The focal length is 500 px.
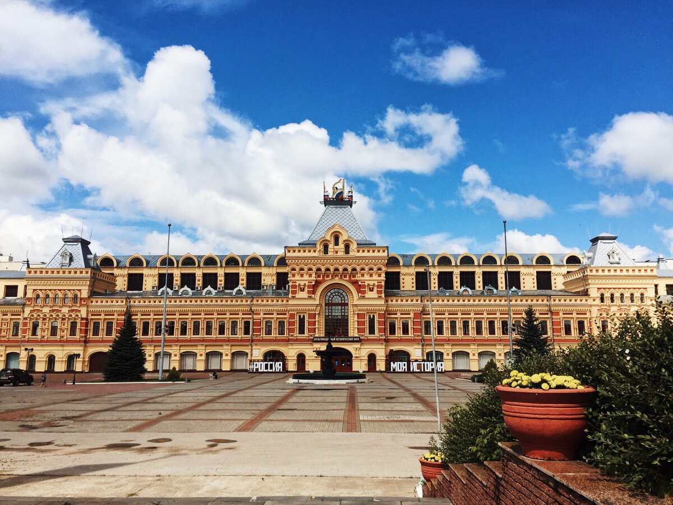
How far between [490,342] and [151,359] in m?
40.5

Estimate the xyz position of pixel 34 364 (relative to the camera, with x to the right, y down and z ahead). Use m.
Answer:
(-35.27, 13.07, 57.94)

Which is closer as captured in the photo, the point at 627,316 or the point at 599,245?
the point at 627,316

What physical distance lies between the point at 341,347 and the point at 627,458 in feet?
174

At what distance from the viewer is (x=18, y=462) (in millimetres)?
13836

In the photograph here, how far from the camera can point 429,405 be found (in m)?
26.6

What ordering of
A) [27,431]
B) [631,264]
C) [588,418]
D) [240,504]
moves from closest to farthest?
[588,418]
[240,504]
[27,431]
[631,264]

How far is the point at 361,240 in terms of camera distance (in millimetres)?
62094

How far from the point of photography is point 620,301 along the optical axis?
58.0 m

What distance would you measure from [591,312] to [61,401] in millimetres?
54332

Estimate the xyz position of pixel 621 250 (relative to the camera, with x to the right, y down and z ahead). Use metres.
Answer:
(35.20, -0.24, 61.34)

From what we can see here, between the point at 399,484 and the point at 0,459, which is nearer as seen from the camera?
the point at 399,484

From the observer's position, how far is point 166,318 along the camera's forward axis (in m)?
59.9

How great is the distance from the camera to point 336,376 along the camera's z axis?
44.4 m

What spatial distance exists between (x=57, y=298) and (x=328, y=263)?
107 feet

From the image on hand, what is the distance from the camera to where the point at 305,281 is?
58938mm

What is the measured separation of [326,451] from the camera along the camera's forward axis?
1522cm

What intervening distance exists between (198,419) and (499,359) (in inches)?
1761

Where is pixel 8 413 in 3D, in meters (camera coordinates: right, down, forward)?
(-16.00, 7.84, 24.22)

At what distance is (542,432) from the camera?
5941 millimetres

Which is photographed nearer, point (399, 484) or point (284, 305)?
point (399, 484)

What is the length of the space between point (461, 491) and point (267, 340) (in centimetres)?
5263

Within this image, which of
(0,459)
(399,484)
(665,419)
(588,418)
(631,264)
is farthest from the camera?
(631,264)
